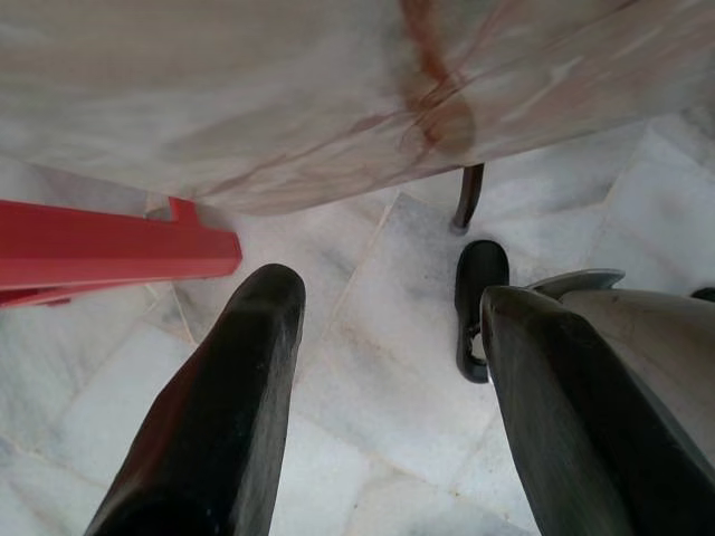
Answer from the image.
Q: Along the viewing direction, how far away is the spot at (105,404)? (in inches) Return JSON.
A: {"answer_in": 28.5}
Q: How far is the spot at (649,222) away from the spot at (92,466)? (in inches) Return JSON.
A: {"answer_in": 36.4}
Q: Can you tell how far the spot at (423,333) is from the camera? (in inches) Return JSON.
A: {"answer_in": 25.7}
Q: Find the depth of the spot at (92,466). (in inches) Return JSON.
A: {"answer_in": 29.0}
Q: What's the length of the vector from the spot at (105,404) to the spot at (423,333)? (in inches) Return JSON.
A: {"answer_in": 20.5}
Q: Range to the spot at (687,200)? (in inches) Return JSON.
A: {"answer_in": 23.6}
